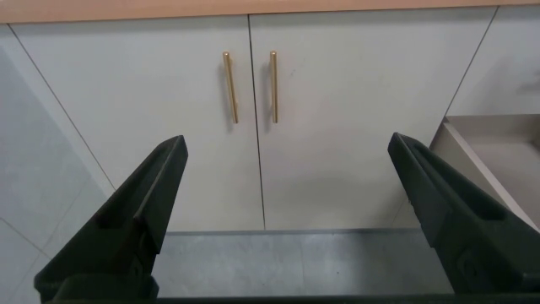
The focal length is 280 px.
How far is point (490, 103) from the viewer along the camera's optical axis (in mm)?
554

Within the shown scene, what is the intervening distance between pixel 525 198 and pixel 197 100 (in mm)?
779

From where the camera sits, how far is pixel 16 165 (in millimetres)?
510

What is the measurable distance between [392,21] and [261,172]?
0.41 metres

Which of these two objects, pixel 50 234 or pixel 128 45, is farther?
pixel 50 234

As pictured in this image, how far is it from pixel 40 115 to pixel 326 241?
86.4 centimetres

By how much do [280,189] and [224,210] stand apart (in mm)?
183

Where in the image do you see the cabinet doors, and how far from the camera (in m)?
[354,127], 0.586 m

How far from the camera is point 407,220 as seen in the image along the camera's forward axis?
2.762 ft

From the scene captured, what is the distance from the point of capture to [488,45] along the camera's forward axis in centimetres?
46.8

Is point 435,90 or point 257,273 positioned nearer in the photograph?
point 435,90

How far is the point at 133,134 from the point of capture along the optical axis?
587 millimetres

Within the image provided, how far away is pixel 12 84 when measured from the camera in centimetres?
50.0

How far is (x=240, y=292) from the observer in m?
0.84

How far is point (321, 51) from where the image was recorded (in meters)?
0.47

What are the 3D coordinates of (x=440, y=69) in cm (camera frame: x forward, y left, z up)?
(49.9, -31.1, 15.5)

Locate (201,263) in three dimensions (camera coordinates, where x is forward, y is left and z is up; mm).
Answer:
(900, 226, -360)

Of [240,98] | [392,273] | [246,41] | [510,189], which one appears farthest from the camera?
[392,273]
